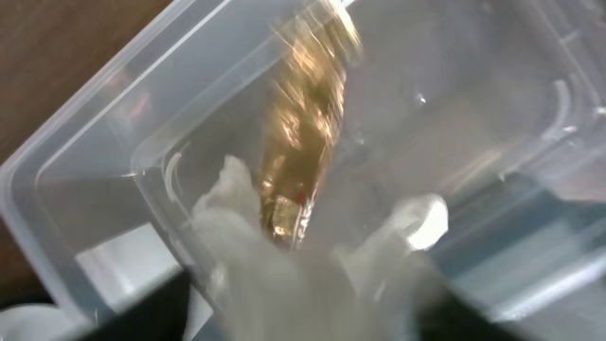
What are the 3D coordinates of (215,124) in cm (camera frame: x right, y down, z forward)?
(-6.8, -3.6, 24.5)

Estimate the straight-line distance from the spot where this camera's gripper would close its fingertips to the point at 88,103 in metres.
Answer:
0.135

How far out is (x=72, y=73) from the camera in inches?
10.35

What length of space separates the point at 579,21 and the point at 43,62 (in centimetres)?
41.1

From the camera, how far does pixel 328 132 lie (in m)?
0.233

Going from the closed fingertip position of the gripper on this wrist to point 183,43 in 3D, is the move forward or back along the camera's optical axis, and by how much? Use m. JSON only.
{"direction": "forward", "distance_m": 0.060}

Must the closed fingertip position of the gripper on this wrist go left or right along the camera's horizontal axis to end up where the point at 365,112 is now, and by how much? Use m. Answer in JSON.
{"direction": "right", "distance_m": 0.048}

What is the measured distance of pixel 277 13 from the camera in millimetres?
196

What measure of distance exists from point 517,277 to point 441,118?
128 mm

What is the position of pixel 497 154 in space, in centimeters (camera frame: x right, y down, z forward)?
(14.1, -1.0, 21.8)

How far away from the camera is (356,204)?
235mm

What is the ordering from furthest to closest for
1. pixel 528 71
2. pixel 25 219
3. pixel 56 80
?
pixel 56 80 > pixel 528 71 > pixel 25 219

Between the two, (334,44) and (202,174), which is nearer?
(334,44)

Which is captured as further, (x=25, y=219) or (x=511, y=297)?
(x=511, y=297)

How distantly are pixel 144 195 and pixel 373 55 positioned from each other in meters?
0.217

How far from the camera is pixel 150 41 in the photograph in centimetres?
14.4

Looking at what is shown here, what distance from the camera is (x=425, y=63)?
0.220m

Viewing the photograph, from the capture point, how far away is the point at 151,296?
70 millimetres

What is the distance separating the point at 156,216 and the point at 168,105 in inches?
4.08

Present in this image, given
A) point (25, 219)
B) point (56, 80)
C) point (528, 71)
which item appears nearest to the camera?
point (25, 219)

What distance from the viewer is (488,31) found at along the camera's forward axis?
8.35 inches

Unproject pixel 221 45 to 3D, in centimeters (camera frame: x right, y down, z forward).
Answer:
(-4.7, -7.4, 18.3)

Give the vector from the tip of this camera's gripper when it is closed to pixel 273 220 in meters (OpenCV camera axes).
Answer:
(-0.014, -0.008, 0.069)

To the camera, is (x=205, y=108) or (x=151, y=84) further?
(x=205, y=108)

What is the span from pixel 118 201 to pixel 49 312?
15.2 centimetres

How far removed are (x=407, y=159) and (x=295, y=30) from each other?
12.6 centimetres

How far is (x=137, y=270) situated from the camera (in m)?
0.216
